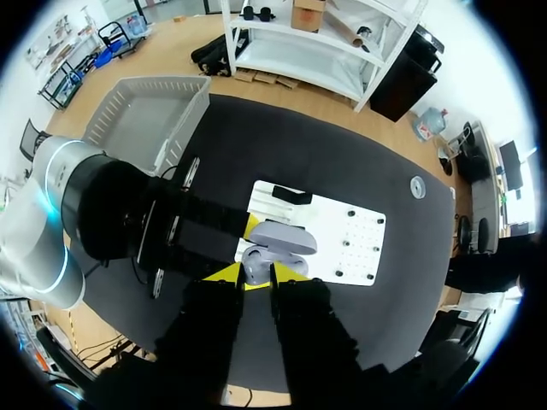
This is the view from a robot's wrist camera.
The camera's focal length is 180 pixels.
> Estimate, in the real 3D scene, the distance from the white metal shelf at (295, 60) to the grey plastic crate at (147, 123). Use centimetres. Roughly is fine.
Just about 143 centimeters.
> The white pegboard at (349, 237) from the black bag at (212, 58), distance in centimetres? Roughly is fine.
I'd say 165 centimeters.
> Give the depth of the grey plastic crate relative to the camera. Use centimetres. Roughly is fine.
Maybe 37 centimeters.
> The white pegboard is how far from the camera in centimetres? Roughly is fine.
Looks like 33 centimeters.
